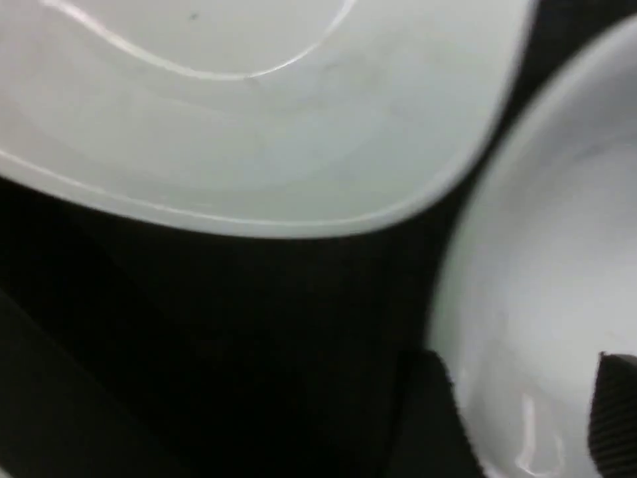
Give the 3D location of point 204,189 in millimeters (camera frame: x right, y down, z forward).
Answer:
(-27, -11, 138)

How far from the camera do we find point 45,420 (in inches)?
4.87

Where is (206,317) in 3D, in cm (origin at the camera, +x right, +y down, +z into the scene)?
(-2.9, 2.0, 15.5)

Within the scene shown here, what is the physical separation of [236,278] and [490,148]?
77 millimetres

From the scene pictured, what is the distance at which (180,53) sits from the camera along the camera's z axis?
0.448 ft

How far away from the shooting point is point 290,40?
0.463ft

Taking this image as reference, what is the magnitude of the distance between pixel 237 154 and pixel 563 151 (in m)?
0.090

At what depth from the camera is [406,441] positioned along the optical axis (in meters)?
0.087

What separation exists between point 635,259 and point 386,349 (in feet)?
0.265

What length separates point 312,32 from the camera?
14.2 centimetres

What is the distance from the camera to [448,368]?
0.577ft

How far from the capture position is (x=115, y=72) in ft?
0.439

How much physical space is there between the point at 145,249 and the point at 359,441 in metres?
0.085

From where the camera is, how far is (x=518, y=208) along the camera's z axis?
0.556ft

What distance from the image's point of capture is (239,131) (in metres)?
0.142

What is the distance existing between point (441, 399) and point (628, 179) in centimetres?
11.3

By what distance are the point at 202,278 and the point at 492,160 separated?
8.4 cm

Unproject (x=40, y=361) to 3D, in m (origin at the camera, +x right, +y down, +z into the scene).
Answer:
(-0.057, 0.025, 0.121)
